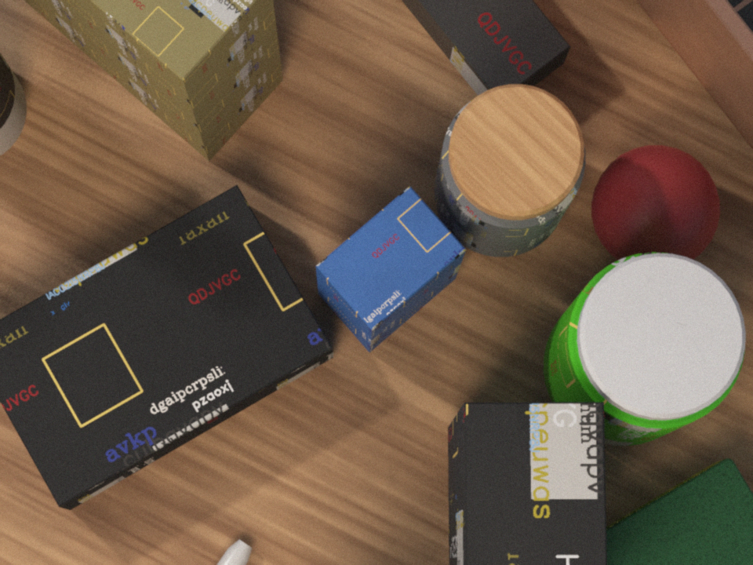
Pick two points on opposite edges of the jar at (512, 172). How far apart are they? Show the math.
True span ≈ 7.0 cm
Edges: (446, 134), (569, 205)
Apparent span = √((569 − 446)² + (205 − 134)²) = 142 px
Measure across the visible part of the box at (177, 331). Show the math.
True span ≈ 15.9 cm
Edges: (14, 426), (286, 269)
Apparent span = √((286 − 14)² + (426 − 269)²) = 314 px
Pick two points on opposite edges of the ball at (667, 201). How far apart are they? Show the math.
True span ≈ 6.5 cm
Edges: (591, 203), (718, 201)
Apparent span = √((718 − 591)² + (203 − 201)²) = 127 px
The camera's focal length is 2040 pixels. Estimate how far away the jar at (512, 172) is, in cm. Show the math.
Depth = focal length × true span ÷ apparent span = 2040 × 7.0 ÷ 142 = 100.6 cm
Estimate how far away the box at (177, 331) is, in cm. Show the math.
Depth = focal length × true span ÷ apparent span = 2040 × 15.9 ÷ 314 = 103.3 cm
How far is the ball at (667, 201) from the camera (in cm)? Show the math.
Depth = focal length × true span ÷ apparent span = 2040 × 6.5 ÷ 127 = 104.4 cm
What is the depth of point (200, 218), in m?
1.051
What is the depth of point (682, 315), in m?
0.943
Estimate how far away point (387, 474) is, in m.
1.078
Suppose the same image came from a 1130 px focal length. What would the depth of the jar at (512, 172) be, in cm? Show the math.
Depth = focal length × true span ÷ apparent span = 1130 × 7.0 ÷ 142 = 55.7 cm
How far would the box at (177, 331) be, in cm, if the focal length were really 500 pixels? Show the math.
Depth = focal length × true span ÷ apparent span = 500 × 15.9 ÷ 314 = 25.3 cm
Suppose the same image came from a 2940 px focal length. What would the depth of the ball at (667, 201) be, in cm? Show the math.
Depth = focal length × true span ÷ apparent span = 2940 × 6.5 ÷ 127 = 150.5 cm
